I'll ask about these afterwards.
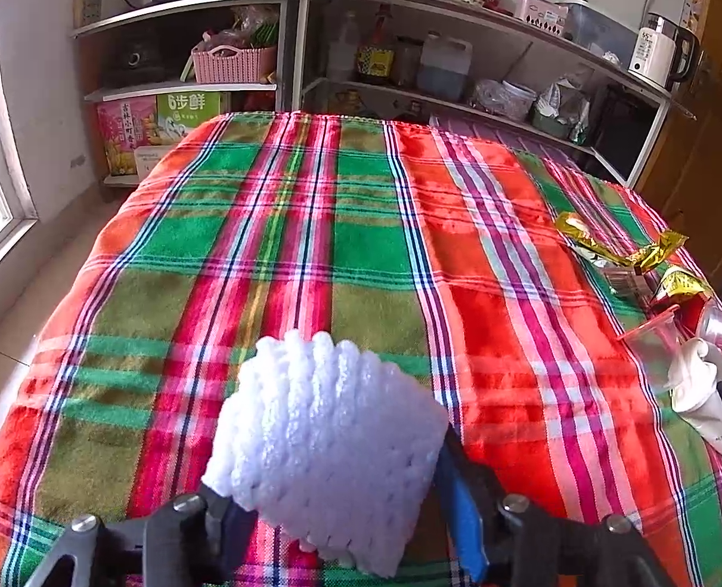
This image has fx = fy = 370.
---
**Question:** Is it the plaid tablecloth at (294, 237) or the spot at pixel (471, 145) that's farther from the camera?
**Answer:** The spot at pixel (471, 145).

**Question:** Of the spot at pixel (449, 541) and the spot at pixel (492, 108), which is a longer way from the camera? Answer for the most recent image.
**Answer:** The spot at pixel (492, 108).

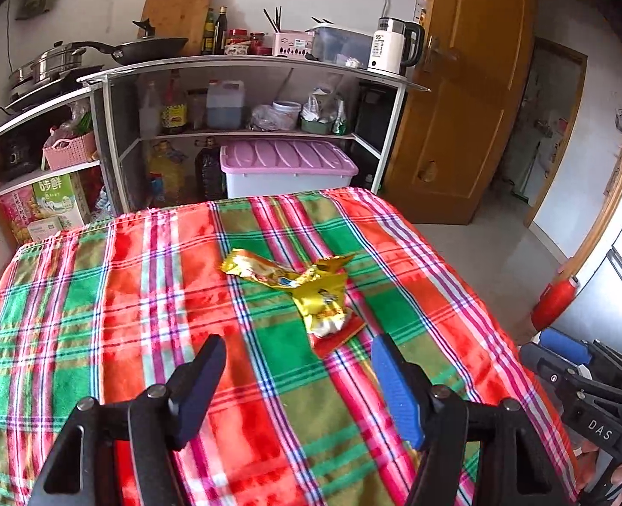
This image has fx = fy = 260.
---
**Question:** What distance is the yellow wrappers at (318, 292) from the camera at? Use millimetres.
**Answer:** About 209 mm.

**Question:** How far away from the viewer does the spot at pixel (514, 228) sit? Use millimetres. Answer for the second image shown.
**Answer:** About 1799 mm.

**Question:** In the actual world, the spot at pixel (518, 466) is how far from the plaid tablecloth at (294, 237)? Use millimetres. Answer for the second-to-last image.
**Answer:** About 159 mm.

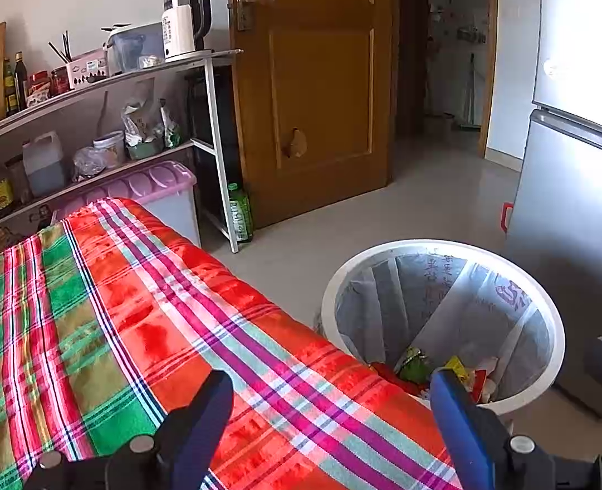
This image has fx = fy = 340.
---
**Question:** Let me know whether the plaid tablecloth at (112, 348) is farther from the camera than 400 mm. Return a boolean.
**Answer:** False

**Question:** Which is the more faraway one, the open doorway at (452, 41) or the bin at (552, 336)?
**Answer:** The open doorway.

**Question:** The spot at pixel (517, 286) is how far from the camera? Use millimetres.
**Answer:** About 327 mm.

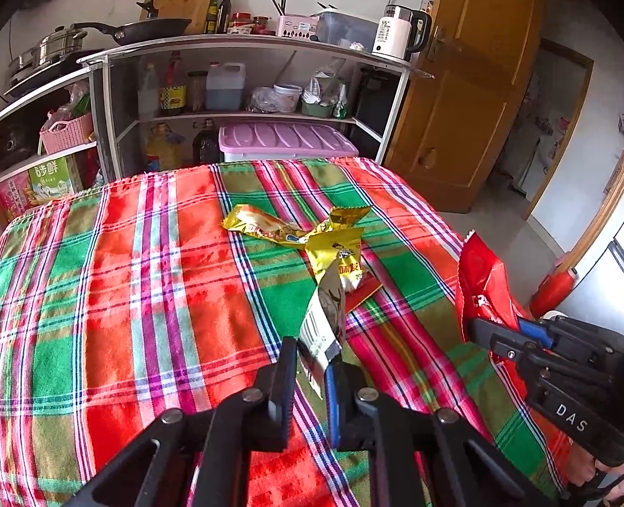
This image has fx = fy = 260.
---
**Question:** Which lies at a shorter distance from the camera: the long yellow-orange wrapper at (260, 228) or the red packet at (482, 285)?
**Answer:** The red packet.

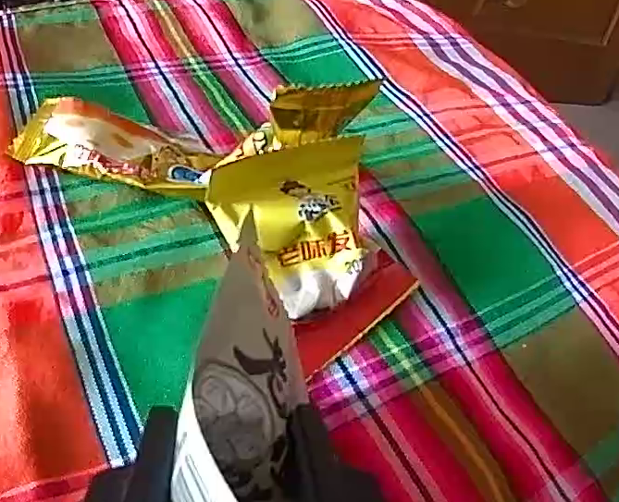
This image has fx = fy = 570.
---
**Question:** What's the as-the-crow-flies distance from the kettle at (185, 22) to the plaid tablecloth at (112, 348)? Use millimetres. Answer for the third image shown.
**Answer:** About 952 mm.

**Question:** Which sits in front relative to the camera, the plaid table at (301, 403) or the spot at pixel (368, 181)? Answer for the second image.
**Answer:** The plaid table at (301, 403).

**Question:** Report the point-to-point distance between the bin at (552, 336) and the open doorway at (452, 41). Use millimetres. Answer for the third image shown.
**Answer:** About 3557 mm.

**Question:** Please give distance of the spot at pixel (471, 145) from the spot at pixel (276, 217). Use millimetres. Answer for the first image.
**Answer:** About 235 mm.

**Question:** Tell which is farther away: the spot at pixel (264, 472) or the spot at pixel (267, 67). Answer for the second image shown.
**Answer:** The spot at pixel (267, 67).

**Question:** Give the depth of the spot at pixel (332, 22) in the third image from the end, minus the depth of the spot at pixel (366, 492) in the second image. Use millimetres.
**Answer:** 1053 mm.

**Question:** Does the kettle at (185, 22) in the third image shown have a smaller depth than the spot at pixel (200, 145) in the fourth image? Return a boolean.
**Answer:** True

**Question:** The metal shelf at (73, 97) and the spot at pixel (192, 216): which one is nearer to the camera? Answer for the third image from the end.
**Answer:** The metal shelf at (73, 97).

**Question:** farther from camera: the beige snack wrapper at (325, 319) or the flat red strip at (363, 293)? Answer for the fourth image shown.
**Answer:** The flat red strip.

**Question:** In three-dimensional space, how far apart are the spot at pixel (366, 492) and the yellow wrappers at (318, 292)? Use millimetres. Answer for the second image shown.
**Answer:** About 157 mm.

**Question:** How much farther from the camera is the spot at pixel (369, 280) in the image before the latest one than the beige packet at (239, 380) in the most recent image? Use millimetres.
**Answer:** 109 mm.

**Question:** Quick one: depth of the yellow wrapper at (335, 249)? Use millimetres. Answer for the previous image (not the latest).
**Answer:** About 183 mm.

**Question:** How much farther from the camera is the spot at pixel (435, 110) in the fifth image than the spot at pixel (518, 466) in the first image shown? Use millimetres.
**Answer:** 128 mm.

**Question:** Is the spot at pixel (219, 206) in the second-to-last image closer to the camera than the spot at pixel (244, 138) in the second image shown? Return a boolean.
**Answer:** True

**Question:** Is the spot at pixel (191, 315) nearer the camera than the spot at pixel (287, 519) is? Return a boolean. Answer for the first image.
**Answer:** False

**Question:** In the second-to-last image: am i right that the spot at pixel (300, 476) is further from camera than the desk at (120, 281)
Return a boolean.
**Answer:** False

